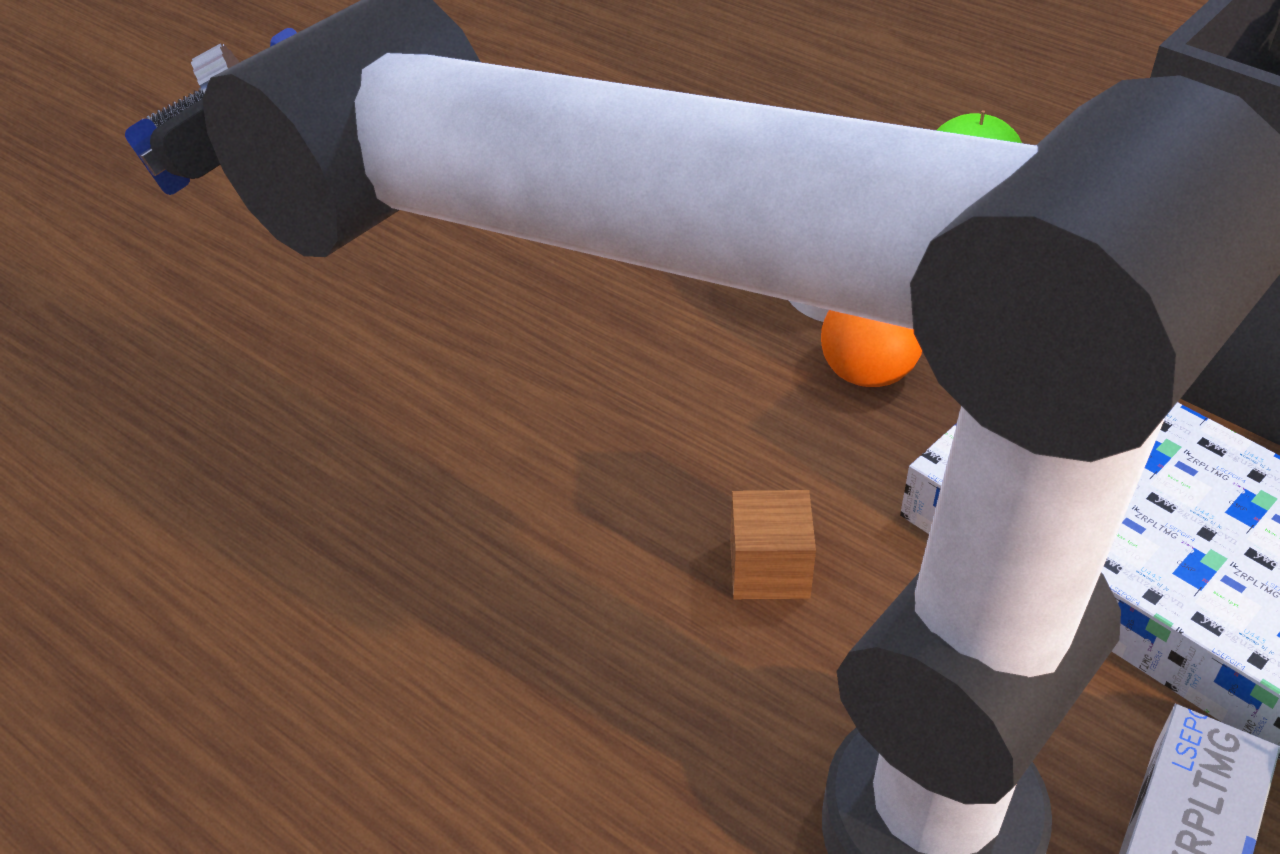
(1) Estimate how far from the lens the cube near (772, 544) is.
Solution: 70.2 centimeters
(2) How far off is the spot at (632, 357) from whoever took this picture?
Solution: 86.9 centimeters
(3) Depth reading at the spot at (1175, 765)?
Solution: 61.1 centimeters
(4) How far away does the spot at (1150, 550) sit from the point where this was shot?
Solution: 69.1 centimeters
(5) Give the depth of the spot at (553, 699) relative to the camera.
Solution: 68.8 centimeters
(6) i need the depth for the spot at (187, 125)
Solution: 62.6 centimeters
